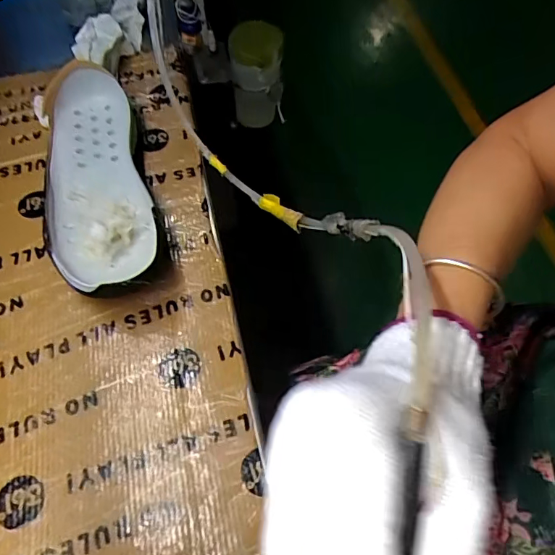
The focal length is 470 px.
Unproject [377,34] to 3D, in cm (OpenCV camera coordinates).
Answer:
(43.5, -105.5, 204.0)

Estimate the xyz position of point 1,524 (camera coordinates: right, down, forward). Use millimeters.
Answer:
(-190, 170, 323)

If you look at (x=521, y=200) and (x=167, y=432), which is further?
(x=167, y=432)

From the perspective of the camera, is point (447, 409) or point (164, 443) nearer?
point (447, 409)

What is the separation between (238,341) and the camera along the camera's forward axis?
38.7 cm

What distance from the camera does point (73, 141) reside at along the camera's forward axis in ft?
1.54

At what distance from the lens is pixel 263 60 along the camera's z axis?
2.121 ft

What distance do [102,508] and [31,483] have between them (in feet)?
0.19

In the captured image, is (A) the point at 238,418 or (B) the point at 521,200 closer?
(B) the point at 521,200

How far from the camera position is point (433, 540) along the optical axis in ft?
0.53

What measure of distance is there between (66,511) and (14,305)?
0.587 ft

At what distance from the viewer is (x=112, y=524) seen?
0.32 m

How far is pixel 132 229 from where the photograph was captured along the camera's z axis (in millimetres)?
408

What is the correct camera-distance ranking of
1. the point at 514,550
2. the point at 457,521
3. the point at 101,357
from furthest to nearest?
1. the point at 101,357
2. the point at 514,550
3. the point at 457,521

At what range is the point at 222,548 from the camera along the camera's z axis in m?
0.31

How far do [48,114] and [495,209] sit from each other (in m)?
0.43

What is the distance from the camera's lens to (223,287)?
1.356ft

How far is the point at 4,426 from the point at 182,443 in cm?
13.8

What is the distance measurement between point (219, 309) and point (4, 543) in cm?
22.1

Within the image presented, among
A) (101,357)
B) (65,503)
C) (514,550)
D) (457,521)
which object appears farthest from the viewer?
(101,357)

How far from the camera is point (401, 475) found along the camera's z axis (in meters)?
0.16

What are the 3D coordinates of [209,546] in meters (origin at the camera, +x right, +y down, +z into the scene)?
(-0.045, 0.180, 0.315)

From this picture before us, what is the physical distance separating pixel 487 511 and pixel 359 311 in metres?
1.12
